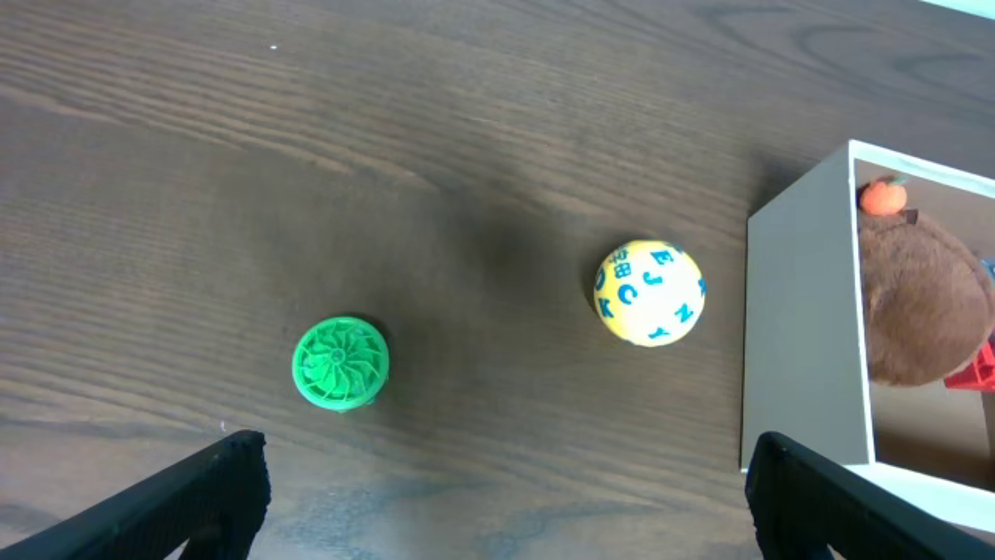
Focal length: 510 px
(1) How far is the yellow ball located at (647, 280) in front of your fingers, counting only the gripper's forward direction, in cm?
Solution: Close to 18 centimeters.
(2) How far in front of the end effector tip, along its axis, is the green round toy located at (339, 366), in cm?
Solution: About 16 centimeters.
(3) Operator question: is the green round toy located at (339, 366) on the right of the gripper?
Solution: nope
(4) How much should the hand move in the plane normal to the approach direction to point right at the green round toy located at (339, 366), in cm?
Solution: Shift 9 centimeters left and 9 centimeters down.
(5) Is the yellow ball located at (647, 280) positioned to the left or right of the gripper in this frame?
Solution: right
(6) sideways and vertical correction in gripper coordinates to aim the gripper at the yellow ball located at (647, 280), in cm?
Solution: Move the gripper 8 centimeters right and 5 centimeters down.
